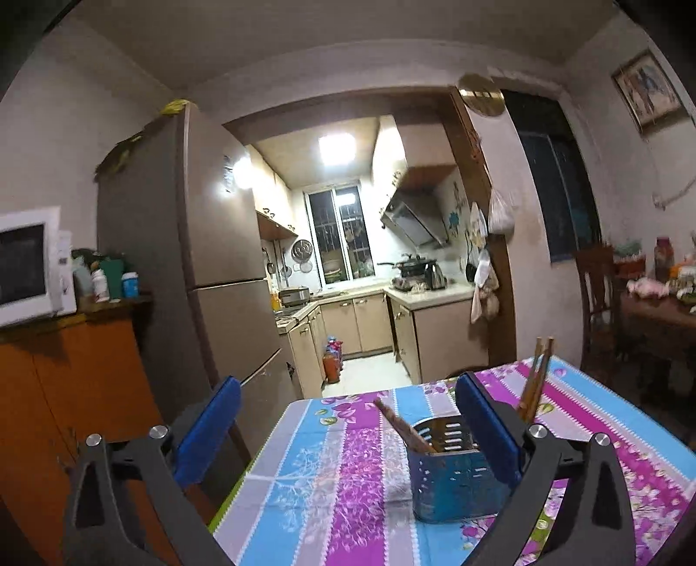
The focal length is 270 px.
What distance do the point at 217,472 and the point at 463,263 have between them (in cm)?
208.7

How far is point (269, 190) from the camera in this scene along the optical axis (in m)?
2.43

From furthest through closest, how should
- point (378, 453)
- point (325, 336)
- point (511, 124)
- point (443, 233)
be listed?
point (325, 336) → point (443, 233) → point (511, 124) → point (378, 453)

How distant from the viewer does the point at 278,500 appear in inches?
13.39

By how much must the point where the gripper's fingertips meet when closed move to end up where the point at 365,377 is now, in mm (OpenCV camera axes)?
(187, 772, 2454)

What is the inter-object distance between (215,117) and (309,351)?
1938mm

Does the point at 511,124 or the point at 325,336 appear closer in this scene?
the point at 511,124

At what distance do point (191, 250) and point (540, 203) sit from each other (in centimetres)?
193.9

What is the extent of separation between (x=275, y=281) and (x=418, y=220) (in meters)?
1.92

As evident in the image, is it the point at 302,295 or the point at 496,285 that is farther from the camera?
the point at 302,295

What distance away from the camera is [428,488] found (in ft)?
0.80

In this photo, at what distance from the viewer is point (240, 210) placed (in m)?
1.08

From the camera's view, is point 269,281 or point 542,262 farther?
point 269,281

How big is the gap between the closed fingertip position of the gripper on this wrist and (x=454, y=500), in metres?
0.27

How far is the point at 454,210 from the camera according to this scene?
1.94 metres

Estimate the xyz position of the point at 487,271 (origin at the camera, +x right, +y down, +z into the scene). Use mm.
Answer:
(834, -148, 1434)

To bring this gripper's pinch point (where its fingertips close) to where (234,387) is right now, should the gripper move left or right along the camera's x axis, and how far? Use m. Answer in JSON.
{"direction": "left", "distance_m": 0.048}

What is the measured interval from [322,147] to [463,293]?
1966 mm

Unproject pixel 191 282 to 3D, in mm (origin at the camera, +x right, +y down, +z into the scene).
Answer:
(-478, -42, 727)

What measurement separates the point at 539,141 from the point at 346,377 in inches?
109.00

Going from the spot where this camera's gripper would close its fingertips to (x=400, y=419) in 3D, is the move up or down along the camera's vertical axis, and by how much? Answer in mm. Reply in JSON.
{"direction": "down", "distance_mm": 74}

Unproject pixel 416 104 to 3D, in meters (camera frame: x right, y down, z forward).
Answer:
(0.462, -1.275, 1.403)

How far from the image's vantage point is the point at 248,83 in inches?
49.73

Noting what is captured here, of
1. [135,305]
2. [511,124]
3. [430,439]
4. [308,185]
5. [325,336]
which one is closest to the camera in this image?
[430,439]

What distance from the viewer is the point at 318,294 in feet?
11.22

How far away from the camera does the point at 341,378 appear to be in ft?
8.75

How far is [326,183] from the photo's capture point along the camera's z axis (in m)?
3.50
